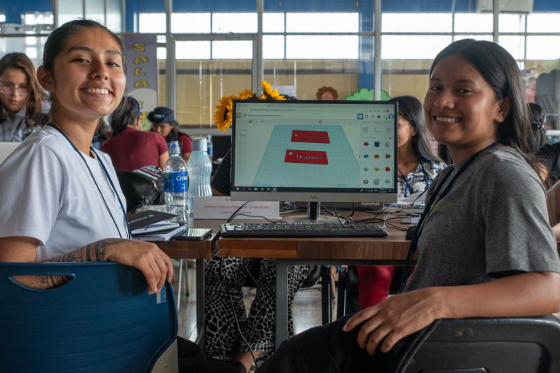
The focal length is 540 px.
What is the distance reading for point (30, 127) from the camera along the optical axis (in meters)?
3.23

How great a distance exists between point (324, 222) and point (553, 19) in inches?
302

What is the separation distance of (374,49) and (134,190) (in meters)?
6.45

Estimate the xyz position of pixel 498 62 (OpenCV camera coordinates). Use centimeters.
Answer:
(48, -27, 118)

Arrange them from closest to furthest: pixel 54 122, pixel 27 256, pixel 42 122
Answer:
pixel 27 256 → pixel 54 122 → pixel 42 122

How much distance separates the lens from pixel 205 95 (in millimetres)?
8141

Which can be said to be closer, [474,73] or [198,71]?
[474,73]

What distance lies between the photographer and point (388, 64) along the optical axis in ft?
26.1

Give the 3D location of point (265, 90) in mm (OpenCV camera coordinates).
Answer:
(-58, -379, 2115)

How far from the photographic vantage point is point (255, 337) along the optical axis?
2400 mm

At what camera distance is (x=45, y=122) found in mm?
1594

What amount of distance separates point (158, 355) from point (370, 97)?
728 cm

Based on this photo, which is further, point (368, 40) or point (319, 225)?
point (368, 40)

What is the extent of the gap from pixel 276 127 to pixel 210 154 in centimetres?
390

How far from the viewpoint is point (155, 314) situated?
1005mm

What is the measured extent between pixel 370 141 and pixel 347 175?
5.6 inches

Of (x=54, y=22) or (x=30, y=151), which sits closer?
(x=30, y=151)

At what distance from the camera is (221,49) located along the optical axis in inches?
315

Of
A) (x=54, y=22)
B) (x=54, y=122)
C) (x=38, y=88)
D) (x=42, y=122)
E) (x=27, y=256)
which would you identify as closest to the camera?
(x=27, y=256)

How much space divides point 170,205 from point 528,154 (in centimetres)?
142

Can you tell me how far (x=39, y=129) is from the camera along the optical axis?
1.24m

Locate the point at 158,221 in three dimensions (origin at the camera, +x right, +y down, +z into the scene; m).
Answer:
(-0.37, 0.11, 1.66)

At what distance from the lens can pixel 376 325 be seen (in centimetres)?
95
